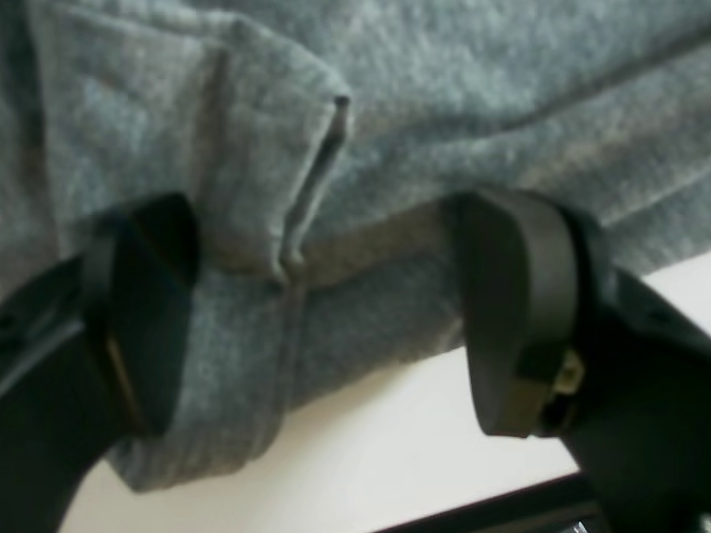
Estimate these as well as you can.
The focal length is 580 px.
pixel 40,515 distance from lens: 7.5 cm.
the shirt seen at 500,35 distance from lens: 11.5 cm.
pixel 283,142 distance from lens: 10.3 cm.
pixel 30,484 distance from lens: 7.3 cm.
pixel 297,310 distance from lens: 11.7 cm.
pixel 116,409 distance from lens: 8.6 cm.
